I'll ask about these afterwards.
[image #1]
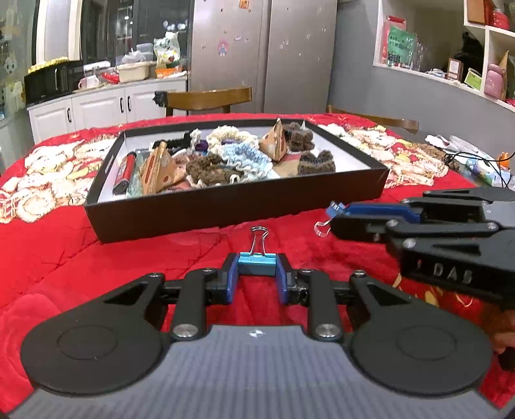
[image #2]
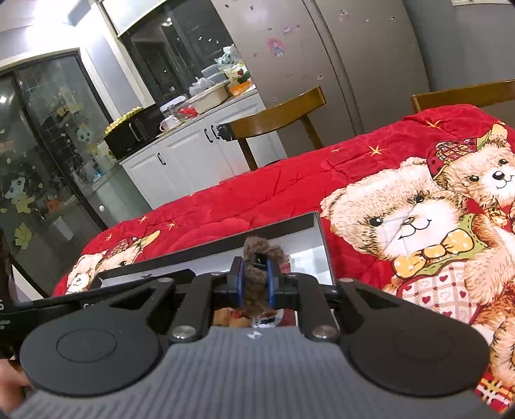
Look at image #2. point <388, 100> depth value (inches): 39.9
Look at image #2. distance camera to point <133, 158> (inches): 70.3
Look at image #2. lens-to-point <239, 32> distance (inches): 36.6
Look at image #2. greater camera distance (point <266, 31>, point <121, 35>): point <121, 35>
